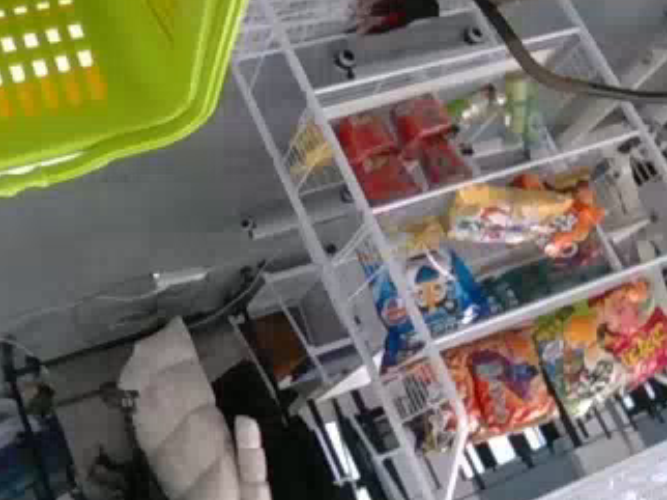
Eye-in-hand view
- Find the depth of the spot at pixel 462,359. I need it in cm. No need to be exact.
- 174cm.
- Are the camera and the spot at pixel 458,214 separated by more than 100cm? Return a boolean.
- True
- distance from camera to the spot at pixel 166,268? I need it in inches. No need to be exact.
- 128in.
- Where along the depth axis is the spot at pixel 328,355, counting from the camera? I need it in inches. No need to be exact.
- 156in.
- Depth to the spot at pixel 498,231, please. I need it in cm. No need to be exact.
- 178cm.
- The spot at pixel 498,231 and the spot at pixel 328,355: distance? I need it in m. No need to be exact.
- 2.27m.
